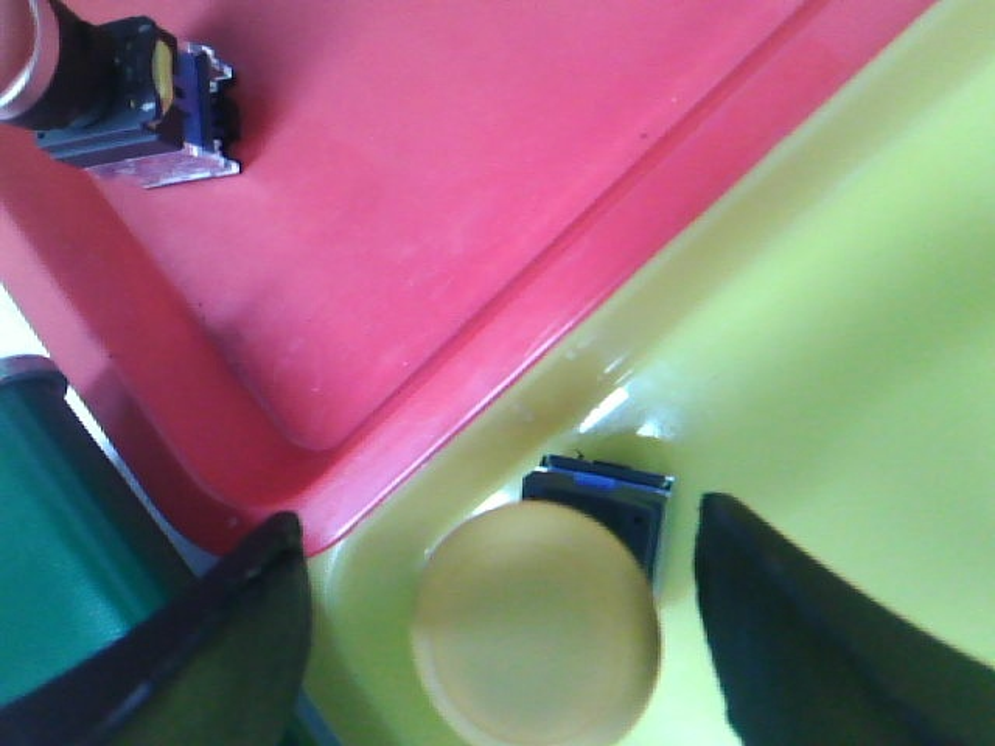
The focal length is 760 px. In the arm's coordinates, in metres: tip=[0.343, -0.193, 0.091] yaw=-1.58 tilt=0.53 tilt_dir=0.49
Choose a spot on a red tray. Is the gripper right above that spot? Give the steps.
Red tray: at (277, 333)
Going straight down, the gripper lands at: (512, 564)
Error right in the picture ≈ -0.084 m
Error up in the picture ≈ 0.048 m
Picture right, in the arm's axes = (cos(yaw), sin(yaw)) = (cos(-1.58), sin(-1.58)) = (-0.009, -1.000)
Picture up, in the arm's axes = (-sin(yaw), cos(yaw)) = (1.000, -0.009)
Move = error right × picture right + error up × picture up = -0.084 × (-0.009, -1.000) + 0.048 × (1.000, -0.009) = (0.049, 0.084) m
Goal = tip + move = (0.343, -0.193) + (0.049, 0.084) = (0.392, -0.109) m
Distance to move = √(0.049² + 0.084²) = 0.097 m
Lined up (within 0.02 m)? 0.097 ≥ 0.02, so no
